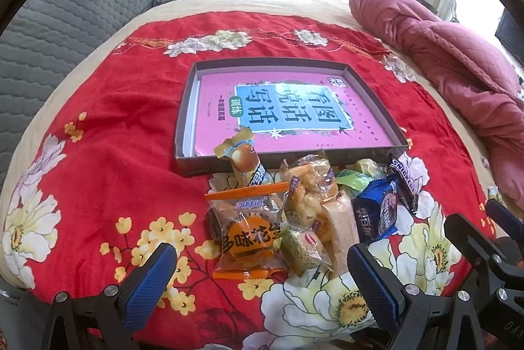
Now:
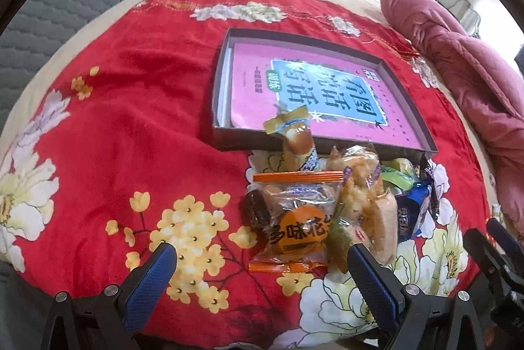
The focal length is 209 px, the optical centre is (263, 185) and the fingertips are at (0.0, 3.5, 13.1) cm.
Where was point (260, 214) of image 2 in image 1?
[217, 228]
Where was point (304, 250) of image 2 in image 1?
[254, 256]
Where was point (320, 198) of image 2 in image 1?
[265, 209]
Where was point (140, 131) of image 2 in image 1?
[122, 167]
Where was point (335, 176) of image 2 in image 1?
[280, 187]
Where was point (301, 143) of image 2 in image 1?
[245, 162]
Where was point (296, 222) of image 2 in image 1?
[242, 232]
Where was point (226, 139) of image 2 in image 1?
[189, 167]
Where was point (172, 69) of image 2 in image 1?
[148, 109]
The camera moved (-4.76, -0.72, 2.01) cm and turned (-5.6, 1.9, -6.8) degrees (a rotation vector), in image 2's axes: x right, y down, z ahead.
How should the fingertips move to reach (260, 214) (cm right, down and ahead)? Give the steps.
In image 1: (217, 228)
Lens distortion: small
Corrected for the turn = (217, 228) rotated by (5.6, -1.9, 6.8) degrees = (207, 201)
Parallax in x = 207 − 260 = -53 px
Pixels from centre = 207 − 263 = -56 px
Depth = (focal length × move right − pixels from centre × move ahead) ÷ parallax = (209 × (-4.76) − (-56) × 2.01) ÷ (-53) = (-994.84 − (-112.56)) ÷ (-53) = -882.28 ÷ (-53) = 16.6 cm
Right of the camera = (x − centre x) × depth ÷ focal length = (260 − 263) × 16.6 ÷ 209 = -0.2 cm
Down from the camera = (y − centre y) × depth ÷ focal length = (214 − 185) × 16.6 ÷ 209 = 2.3 cm
Offset = (right, down, depth) − fingertips = (-0.2, 2.3, 16.6) − (0.0, 3.5, 13.1) = (-0.2, -1.2, 3.5) cm
Would the fingertips close on that exact spot? no
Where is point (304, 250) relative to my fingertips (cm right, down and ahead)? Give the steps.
In image 1: (254, 256)
Lens distortion: small
Corrected for the turn = (254, 256) rotated by (5.6, -1.9, 6.8) degrees = (240, 232)
Parallax in x = 240 − 304 = -64 px
Pixels from centre = 240 − 263 = -23 px
Depth = (focal length × move right − pixels from centre × move ahead) ÷ parallax = (209 × (-4.76) − (-23) × 2.01) ÷ (-64) = (-994.84 − (-46.23)) ÷ (-64) = -948.61 ÷ (-64) = 14.8 cm
Right of the camera ≈ 3.0 cm
Down from the camera ≈ 4.8 cm
Offset = (right, down, depth) − fingertips = (3.0, 4.8, 14.8) − (0.0, 3.5, 13.1) = (3.0, 1.3, 1.7) cm
Would the fingertips close on that exact spot? maybe
